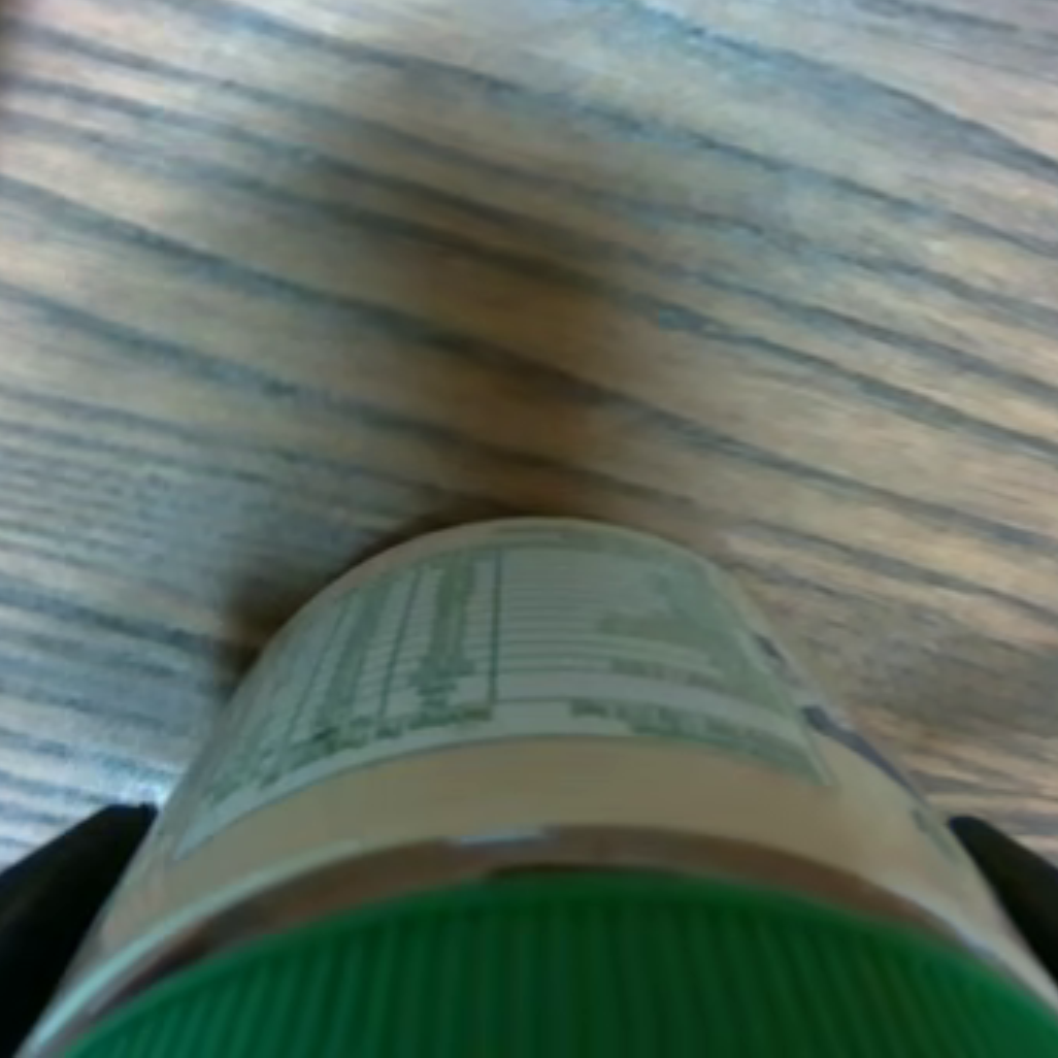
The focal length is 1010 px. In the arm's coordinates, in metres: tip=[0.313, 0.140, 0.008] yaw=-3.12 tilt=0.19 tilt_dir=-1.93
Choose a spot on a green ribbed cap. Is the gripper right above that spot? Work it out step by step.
Green ribbed cap: at (666, 966)
Where the gripper would land: (539, 775)
Offset right in the image ≈ 0.003 m
Offset up in the image ≈ 0.021 m (measured parallel to the ground, though from here the point appears below the landing spot)
Image right, in the arm's axes = (cos(yaw), sin(yaw)) = (cos(-3.12), sin(-3.12)) = (-1.000, -0.022)
Image up, in the arm's axes = (-sin(yaw), cos(yaw)) = (0.022, -1.000)
Move = offset right * image right + offset up * image up = 0.003 * (-1.000, -0.022) + 0.021 * (0.022, -1.000) = (-0.003, -0.021) m
Target = tip + move = (0.313, 0.140) + (-0.003, -0.021) = (0.310, 0.119) m
Distance to move = sqrt((-0.003)^2 + (-0.021)^2) = 0.021 m
Lined up (within 0.02 m)? 0.021 >= 0.02, so no
